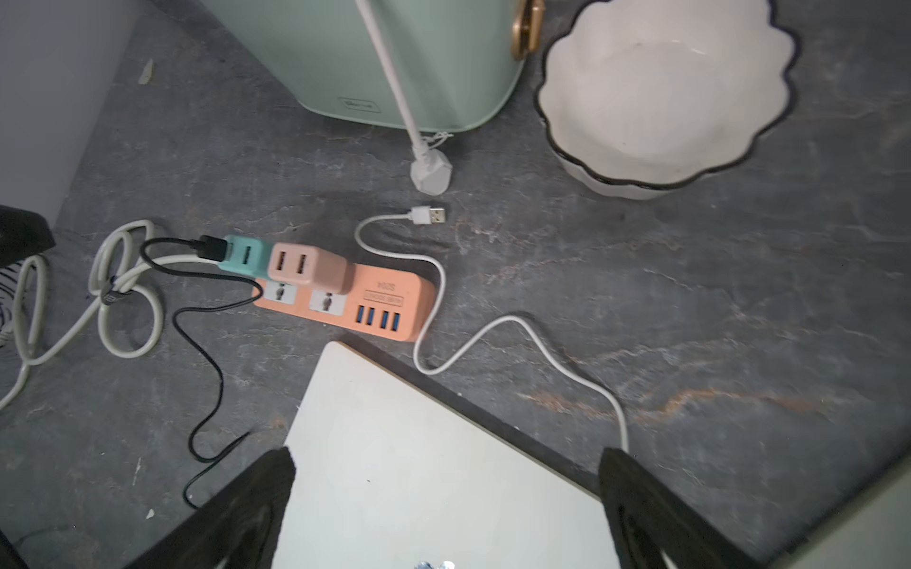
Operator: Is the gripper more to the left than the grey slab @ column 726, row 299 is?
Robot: Yes
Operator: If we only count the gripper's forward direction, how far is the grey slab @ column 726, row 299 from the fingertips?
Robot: Approx. 11.8 centimeters
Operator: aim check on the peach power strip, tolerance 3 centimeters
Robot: No
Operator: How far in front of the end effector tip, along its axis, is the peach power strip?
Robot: Approx. 14.6 centimeters
